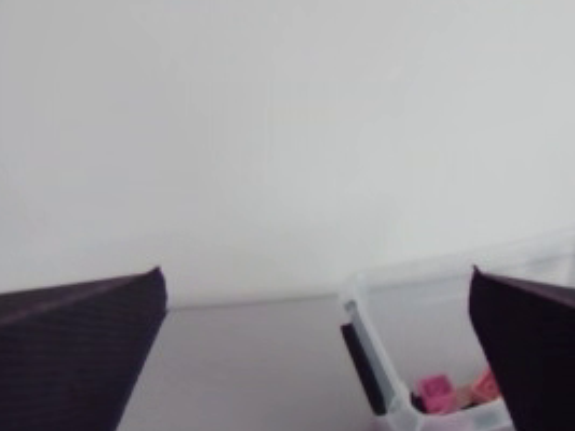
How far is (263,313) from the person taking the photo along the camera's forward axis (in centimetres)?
68.0

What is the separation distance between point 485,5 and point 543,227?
36.9 centimetres

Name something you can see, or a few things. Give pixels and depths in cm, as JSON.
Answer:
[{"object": "container", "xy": [382, 371], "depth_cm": 32.0}]

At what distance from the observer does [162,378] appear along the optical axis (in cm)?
56.7

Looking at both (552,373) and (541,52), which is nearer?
(552,373)

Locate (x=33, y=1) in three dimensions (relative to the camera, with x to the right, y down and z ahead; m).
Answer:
(-0.327, -0.259, 0.515)

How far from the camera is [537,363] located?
0.239ft

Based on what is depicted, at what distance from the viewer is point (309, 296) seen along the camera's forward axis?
0.71 metres

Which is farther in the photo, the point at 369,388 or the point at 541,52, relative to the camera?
the point at 541,52

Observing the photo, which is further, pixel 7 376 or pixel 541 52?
pixel 541 52

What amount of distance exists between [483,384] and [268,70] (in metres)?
0.44

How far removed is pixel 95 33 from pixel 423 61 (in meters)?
0.42

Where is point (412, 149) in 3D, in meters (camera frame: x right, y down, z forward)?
(0.168, -0.087, 0.639)

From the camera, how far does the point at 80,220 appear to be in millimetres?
643

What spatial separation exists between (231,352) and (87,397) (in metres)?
0.56

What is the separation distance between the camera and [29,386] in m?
0.06

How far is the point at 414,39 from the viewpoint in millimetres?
576

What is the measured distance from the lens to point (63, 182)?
618 mm
